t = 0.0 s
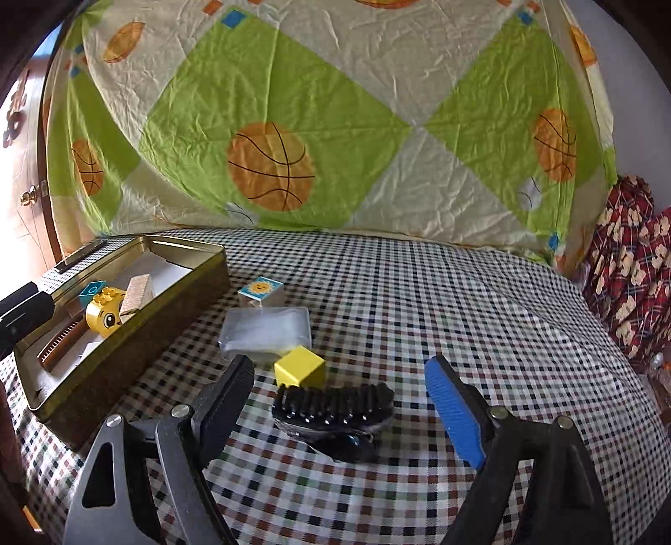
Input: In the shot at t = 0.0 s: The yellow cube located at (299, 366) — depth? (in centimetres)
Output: 17.3 cm
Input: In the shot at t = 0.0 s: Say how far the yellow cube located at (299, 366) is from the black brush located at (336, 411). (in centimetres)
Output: 5.2 cm
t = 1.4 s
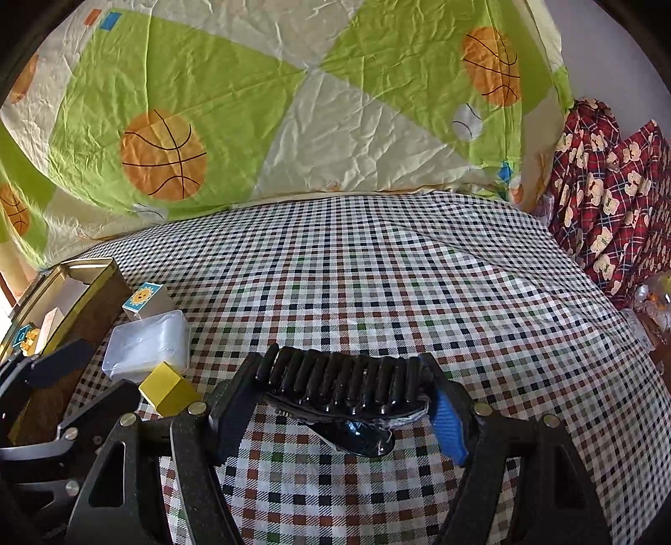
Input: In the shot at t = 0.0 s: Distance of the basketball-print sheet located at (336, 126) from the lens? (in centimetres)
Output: 34.8 cm
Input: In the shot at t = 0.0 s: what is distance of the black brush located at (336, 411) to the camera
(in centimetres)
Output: 13.0 cm
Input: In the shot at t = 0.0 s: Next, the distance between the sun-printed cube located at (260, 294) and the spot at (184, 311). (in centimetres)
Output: 8.4 cm
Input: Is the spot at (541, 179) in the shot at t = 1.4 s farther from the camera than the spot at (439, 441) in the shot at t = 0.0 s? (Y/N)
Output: Y
